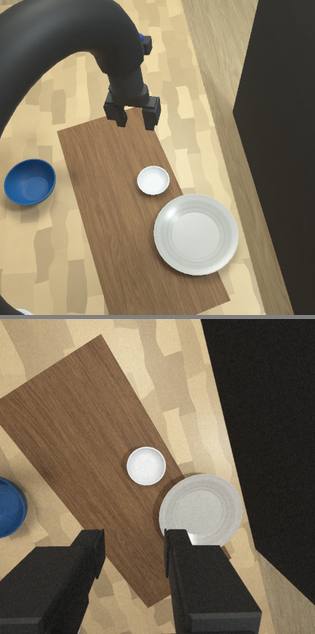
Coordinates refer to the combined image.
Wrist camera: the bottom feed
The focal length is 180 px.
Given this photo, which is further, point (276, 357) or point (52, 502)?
point (276, 357)

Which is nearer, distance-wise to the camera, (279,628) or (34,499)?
(34,499)

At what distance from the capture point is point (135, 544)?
420 millimetres

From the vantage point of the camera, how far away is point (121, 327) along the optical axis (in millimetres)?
327

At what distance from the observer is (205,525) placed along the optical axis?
42.4 centimetres

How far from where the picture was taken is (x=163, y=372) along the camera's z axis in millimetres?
350

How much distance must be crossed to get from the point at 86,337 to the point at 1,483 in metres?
0.320

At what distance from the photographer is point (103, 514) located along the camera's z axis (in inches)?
15.62

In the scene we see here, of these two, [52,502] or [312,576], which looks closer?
[52,502]

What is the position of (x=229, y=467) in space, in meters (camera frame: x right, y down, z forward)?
(0.163, -0.020, 0.405)

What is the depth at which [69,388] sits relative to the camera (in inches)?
13.28

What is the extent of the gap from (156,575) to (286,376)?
2.313 ft

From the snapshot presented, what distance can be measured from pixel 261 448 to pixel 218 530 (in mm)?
565

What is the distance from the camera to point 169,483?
397 mm

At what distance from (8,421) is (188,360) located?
36.0 centimetres

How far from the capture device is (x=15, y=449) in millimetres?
351

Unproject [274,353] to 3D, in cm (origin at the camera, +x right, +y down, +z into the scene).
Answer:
(37.8, -39.8, 58.0)
